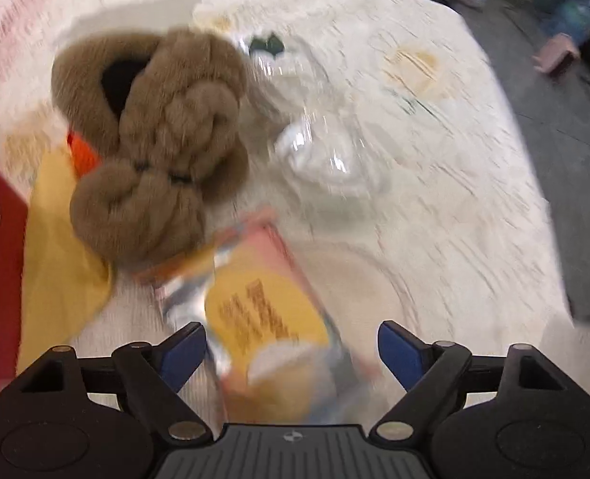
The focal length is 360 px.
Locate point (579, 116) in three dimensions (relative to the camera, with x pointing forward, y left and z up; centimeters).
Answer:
(126.5, -142.7, 62.0)

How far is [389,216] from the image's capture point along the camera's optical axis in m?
0.25

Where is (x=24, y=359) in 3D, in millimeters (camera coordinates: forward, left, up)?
(148, 152, -67)

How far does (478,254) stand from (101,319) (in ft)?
0.90

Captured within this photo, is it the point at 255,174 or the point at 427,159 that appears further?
the point at 427,159

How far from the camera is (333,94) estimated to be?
20.2 centimetres

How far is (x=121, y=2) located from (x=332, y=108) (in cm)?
26.8

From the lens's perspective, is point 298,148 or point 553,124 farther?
point 553,124

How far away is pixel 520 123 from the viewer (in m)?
1.05

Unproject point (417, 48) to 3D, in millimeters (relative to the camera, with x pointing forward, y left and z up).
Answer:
(336, -137, 212)

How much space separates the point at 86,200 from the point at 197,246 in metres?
0.07

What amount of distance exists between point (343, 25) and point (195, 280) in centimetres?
30.1

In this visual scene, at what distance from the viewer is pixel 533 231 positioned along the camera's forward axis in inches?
10.67

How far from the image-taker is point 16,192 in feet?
0.51

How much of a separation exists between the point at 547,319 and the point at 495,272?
0.244 feet

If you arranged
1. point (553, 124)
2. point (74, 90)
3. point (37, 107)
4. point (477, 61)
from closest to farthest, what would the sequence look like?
point (74, 90) → point (37, 107) → point (477, 61) → point (553, 124)

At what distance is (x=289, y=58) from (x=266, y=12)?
0.529ft

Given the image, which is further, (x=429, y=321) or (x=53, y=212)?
(x=429, y=321)

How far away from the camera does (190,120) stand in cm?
15.4

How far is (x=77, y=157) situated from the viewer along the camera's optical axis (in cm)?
17.6

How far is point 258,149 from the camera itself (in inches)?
8.42

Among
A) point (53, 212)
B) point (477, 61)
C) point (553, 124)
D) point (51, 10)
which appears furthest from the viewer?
point (553, 124)

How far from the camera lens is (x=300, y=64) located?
19.3 centimetres
